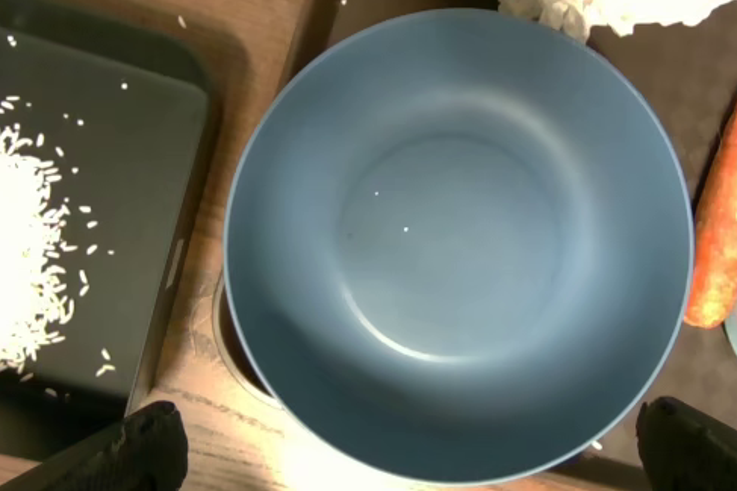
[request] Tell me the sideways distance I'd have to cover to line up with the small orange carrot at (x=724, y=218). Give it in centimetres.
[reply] 15.8 to the right
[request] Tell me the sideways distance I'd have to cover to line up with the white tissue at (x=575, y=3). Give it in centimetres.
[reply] 8.1 to the right
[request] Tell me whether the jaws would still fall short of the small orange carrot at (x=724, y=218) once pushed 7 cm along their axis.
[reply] Yes.
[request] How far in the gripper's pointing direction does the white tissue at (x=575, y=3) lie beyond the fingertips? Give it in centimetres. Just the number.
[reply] 19.4
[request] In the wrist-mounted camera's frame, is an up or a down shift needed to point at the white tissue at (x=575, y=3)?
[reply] up
